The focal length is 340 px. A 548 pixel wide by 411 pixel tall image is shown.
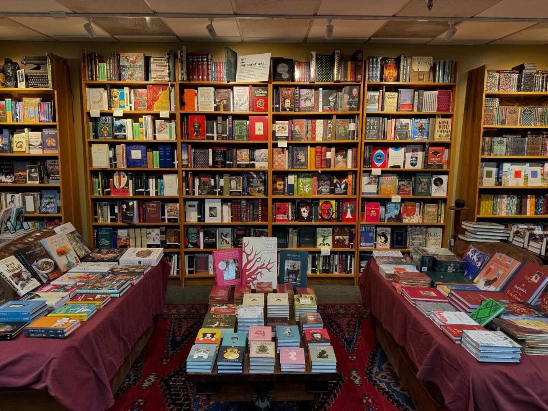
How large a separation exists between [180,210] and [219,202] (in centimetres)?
48

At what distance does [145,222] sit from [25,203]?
141 cm

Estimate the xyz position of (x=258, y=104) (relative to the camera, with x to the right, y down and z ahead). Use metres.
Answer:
(-0.18, -1.21, 4.08)

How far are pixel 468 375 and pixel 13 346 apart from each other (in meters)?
2.27

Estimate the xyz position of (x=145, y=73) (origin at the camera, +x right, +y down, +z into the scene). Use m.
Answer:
(-1.52, -1.57, 4.04)

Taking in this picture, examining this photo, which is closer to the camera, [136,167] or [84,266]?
[84,266]

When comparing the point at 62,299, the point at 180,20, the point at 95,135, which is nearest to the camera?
the point at 62,299

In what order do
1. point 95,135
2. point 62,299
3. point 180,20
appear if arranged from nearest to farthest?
1. point 62,299
2. point 180,20
3. point 95,135

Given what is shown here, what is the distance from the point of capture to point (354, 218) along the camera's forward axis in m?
4.31

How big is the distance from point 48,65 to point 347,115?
3512mm

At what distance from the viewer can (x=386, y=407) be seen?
2275 millimetres

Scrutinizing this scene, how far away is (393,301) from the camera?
2.48 meters

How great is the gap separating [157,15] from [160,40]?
3.37 ft

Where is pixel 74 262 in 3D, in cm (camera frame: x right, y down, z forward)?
(-171, 49, 292)

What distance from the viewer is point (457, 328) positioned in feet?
6.08

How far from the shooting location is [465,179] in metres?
4.28

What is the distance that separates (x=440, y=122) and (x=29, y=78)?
4838 mm

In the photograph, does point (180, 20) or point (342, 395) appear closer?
point (342, 395)

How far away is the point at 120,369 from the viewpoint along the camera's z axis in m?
2.43

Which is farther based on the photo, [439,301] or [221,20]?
[221,20]

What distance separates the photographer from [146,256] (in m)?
3.02

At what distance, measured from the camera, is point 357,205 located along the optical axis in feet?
13.9

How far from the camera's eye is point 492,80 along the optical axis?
156 inches
